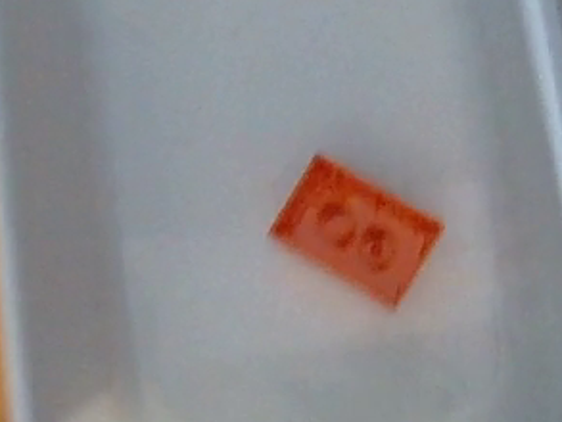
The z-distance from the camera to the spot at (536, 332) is 9.9 in.
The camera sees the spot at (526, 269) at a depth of 10.0 in.
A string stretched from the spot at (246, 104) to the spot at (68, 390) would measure 4.7 in.
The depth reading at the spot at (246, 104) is 10.9 in.
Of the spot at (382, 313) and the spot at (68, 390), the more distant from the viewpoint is the spot at (382, 313).
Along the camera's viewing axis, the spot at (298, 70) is 10.9 in out.
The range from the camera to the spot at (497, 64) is 10.3 in.
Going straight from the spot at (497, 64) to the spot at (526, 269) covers 2.8 in.
